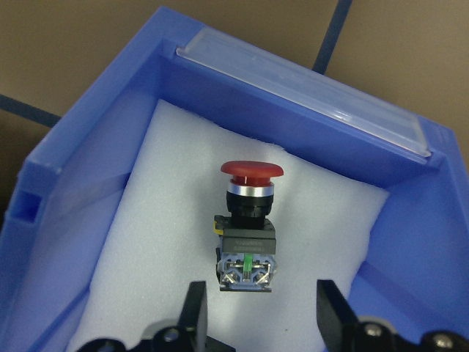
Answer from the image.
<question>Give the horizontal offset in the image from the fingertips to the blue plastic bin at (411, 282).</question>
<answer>8.9 cm right</answer>
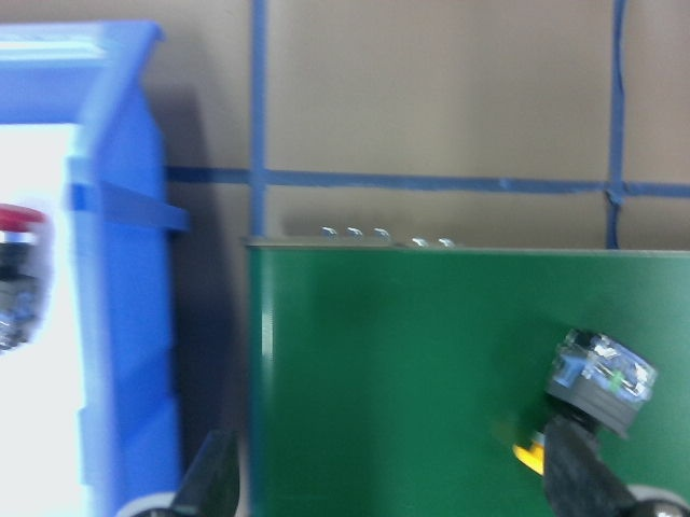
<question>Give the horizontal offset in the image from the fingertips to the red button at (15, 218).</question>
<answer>20.7 cm left</answer>
